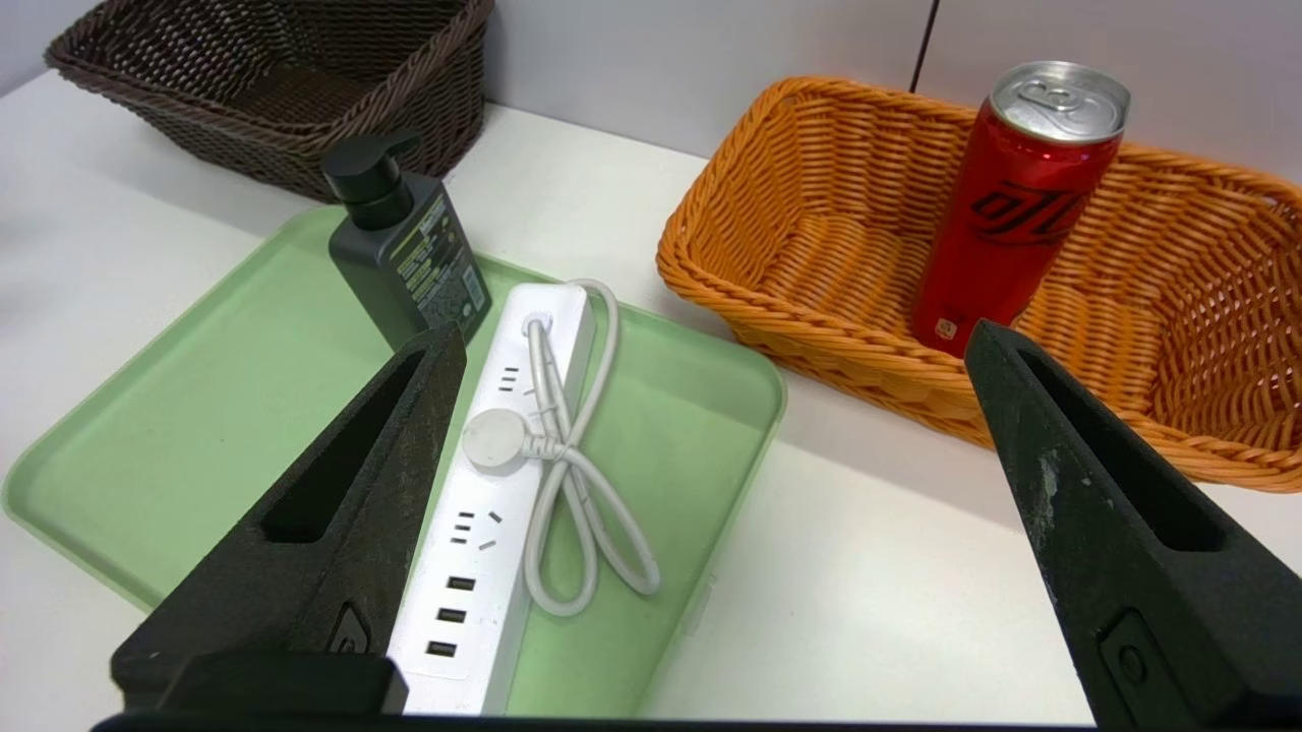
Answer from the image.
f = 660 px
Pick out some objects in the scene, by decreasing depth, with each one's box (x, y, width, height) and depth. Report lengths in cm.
dark brown wicker basket: [46, 0, 447, 200]; 59.1 cm
orange wicker basket: [657, 77, 645, 415]; 37.0 cm
green tray: [3, 207, 782, 510]; 37.0 cm
black pump bottle: [321, 131, 169, 220]; 33.2 cm
white power strip: [388, 285, 207, 430]; 28.1 cm
red soda can: [912, 61, 218, 297]; 25.6 cm

